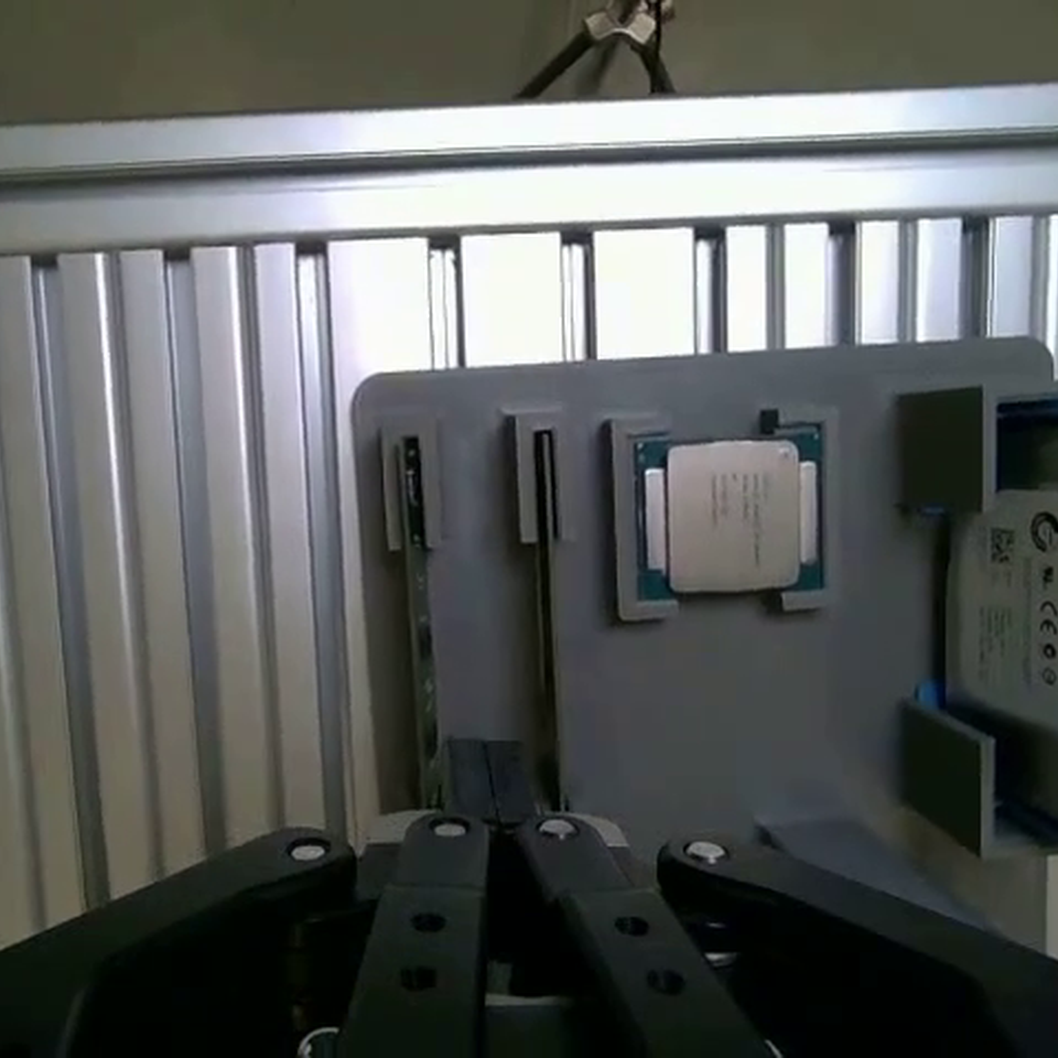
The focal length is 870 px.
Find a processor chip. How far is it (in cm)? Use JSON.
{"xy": [735, 516], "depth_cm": 24.4}
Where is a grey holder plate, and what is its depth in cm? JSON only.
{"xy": [730, 715], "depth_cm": 26.4}
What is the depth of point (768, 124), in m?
0.26
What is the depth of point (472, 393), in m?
0.26
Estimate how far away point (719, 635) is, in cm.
26.2
